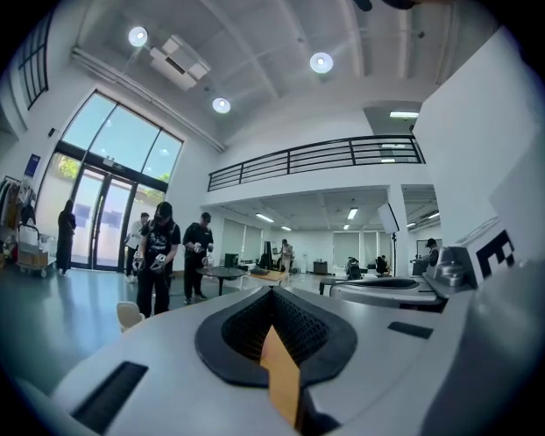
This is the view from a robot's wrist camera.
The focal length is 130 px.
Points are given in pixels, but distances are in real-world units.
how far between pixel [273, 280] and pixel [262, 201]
about 6.3 feet
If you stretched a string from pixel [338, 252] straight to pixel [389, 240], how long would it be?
about 8.1 feet
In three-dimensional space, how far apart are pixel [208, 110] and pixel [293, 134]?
about 9.2 feet
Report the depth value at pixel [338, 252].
about 17.1 feet
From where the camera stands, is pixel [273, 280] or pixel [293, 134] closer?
pixel [273, 280]
